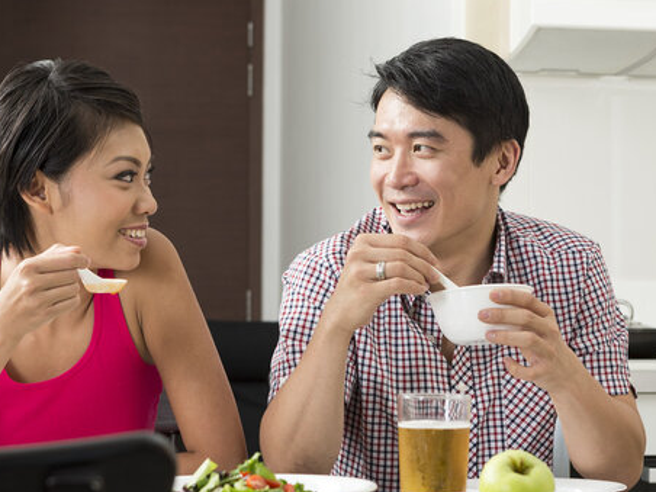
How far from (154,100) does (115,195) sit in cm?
397

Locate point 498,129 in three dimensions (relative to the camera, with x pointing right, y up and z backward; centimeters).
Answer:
(26, 18, -191)

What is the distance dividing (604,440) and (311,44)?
338 centimetres

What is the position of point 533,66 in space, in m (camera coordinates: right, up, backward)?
(0.54, 0.47, -3.23)

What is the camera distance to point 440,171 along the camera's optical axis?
1.85 metres

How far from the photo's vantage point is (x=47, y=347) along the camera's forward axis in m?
1.80

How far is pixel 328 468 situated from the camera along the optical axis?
5.57 ft

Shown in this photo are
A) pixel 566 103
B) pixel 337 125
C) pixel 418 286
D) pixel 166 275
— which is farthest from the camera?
pixel 337 125

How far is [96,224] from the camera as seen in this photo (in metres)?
1.74

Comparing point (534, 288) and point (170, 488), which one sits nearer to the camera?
point (170, 488)

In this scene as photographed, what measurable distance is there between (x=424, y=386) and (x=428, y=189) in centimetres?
30

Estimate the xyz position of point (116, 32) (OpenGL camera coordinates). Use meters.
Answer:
(-0.94, 0.95, -5.60)

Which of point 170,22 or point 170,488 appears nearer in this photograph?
point 170,488

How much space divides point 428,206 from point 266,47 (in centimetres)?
397

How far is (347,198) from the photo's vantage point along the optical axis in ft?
12.6

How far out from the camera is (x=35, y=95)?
174 centimetres

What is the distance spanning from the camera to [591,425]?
1.61 metres

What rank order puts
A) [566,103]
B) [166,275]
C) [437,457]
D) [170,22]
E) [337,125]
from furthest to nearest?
[170,22]
[337,125]
[566,103]
[166,275]
[437,457]

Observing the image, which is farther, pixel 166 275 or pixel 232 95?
pixel 232 95

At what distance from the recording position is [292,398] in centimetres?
166

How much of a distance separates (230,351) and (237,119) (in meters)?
3.42

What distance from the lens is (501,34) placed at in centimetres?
309

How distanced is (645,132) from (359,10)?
1044 mm
